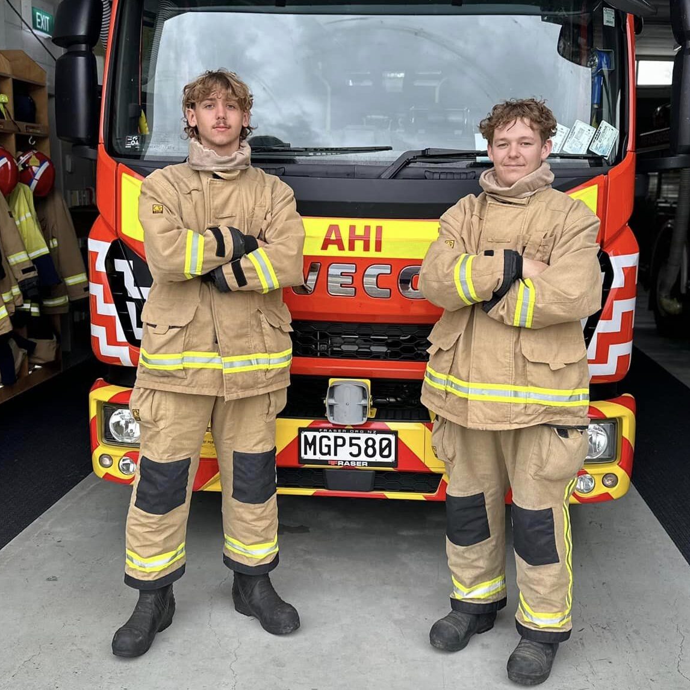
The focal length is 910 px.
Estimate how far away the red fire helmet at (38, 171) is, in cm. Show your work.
Edge pixels: (36, 150), (36, 197)
Real size ≈ 30.9 cm
Apparent size = 197 - 150 = 47 px
Depth = focal length × real size / apparent size = 910 × 30.9 / 47 = 598.3 cm
